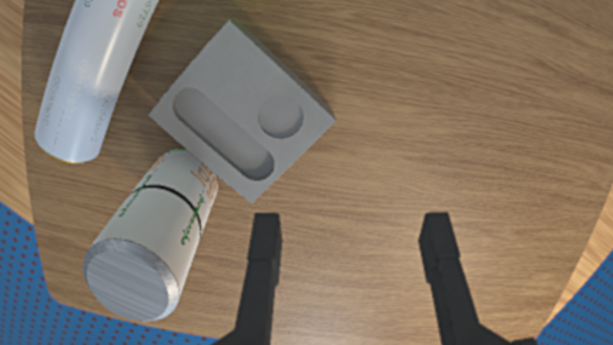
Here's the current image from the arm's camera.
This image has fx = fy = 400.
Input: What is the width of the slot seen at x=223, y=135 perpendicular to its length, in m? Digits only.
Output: 0.025
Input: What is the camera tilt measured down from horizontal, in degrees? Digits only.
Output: 66
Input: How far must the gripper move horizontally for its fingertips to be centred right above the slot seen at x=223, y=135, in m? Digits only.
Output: 0.068
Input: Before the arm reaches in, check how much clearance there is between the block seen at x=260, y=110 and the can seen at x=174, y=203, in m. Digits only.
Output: 0.005
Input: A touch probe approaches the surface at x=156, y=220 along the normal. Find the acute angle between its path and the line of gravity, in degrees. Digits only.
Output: 90
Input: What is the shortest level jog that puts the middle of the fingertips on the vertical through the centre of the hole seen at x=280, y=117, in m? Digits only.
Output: 0.029
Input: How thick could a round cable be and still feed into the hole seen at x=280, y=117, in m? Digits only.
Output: 0.030
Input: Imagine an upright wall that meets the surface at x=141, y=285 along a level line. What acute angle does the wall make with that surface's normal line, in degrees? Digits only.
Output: 0
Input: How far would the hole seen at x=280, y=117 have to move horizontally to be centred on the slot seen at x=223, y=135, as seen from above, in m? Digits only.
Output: 0.041
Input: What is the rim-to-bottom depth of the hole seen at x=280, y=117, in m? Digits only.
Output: 0.003
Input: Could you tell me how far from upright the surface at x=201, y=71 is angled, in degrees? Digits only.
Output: 90
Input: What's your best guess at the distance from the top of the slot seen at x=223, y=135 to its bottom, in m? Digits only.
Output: 0.007
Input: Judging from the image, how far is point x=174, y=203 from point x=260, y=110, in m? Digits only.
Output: 0.084
